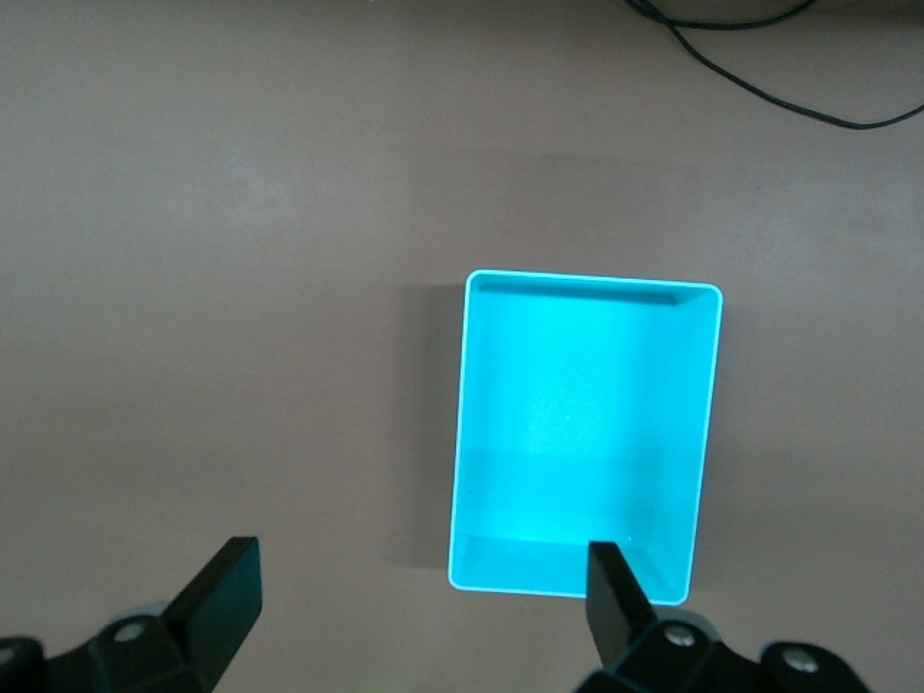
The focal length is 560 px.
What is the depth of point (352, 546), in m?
0.661
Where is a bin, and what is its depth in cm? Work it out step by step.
Pixel: (484, 435)
Endpoints: (457, 429), (707, 446)
Size in the image = √((707 − 457)² + (446 − 429)²) = 251 px
Real size ≈ 26.1 cm
Distance = focal length × real size / size in the image = 560 × 26.1 / 251 = 58.2 cm
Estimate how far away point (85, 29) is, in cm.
61.3
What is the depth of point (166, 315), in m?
0.641
